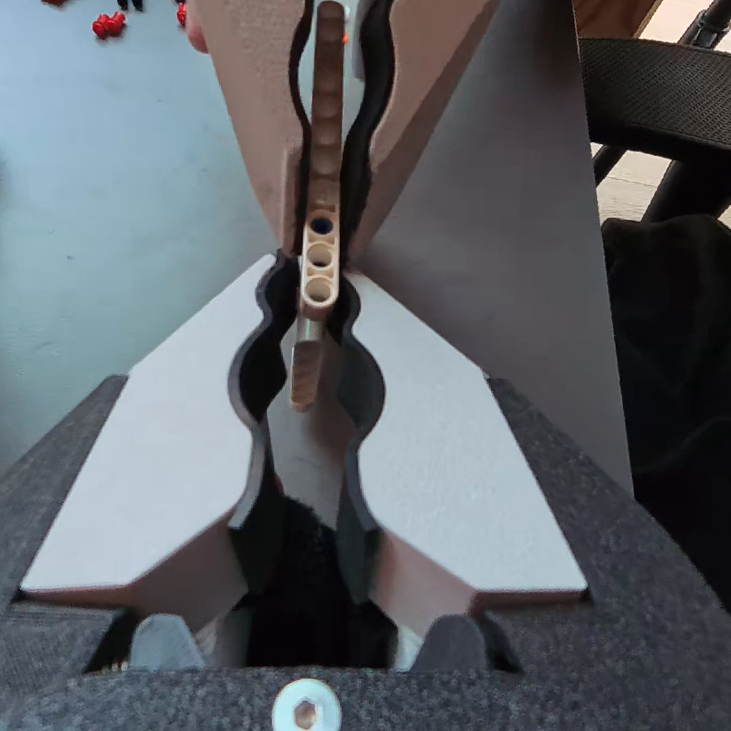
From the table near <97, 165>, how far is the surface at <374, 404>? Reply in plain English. Somewhere around 16.8 centimeters.
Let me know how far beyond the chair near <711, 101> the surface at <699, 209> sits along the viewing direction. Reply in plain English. Roughly 7.0 centimeters.
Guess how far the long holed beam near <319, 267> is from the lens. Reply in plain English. Somewhere near 12.0 centimeters.
